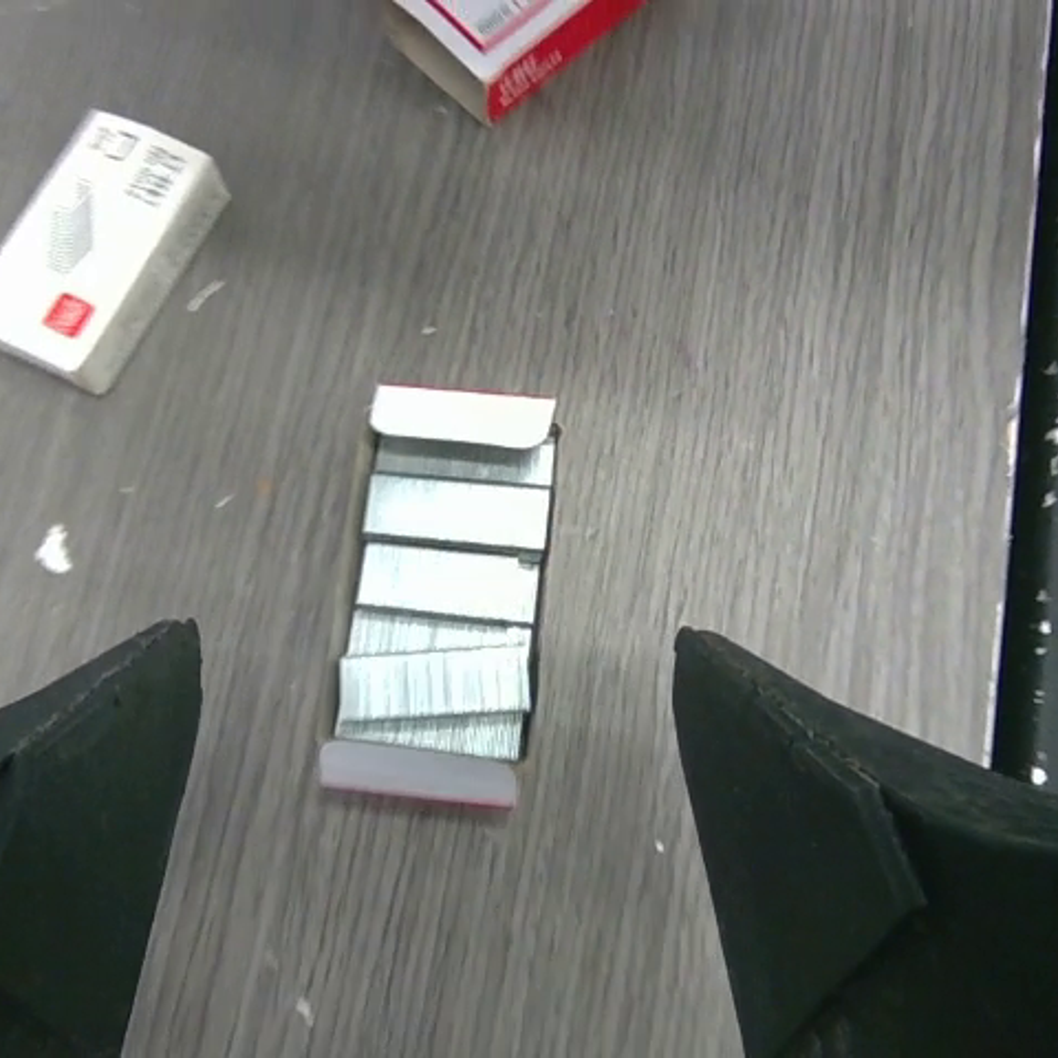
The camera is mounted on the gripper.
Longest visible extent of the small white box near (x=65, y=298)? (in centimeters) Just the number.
5.7
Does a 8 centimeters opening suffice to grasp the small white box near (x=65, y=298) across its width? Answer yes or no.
yes
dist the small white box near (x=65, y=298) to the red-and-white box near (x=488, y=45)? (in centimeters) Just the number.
10.6
